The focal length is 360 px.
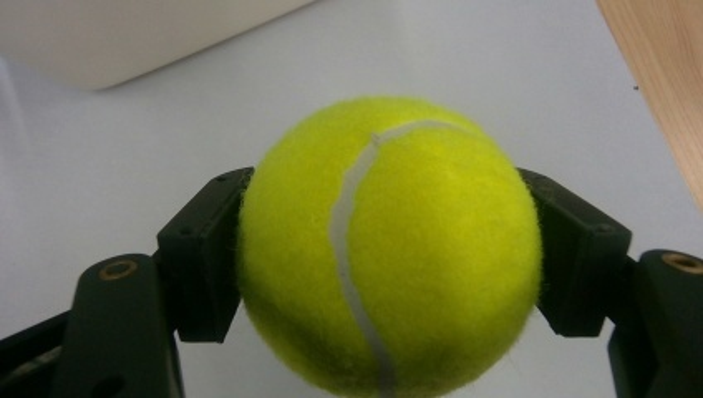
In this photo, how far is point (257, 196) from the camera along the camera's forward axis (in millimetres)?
77

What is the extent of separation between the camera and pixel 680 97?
0.842 feet

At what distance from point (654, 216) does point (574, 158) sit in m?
0.066

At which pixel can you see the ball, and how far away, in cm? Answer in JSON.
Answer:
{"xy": [390, 249], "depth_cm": 6.4}

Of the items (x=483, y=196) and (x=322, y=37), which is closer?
(x=483, y=196)

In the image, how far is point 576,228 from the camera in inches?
2.95

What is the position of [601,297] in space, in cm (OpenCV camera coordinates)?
(5.4, 2.1, 7.7)

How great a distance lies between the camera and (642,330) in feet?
0.213

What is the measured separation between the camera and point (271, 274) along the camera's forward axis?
2.78 inches

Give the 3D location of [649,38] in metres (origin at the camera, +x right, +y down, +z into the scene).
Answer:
(0.214, -0.115, 0.257)

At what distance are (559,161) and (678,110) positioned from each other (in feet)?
0.327

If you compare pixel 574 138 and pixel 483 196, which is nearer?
pixel 483 196

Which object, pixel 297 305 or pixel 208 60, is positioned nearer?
pixel 297 305

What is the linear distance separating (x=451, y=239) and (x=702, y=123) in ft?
1.010

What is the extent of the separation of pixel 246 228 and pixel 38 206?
24.2cm

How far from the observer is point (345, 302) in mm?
64

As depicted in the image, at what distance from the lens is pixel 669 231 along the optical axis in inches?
9.52

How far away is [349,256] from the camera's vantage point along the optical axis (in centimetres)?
6.4
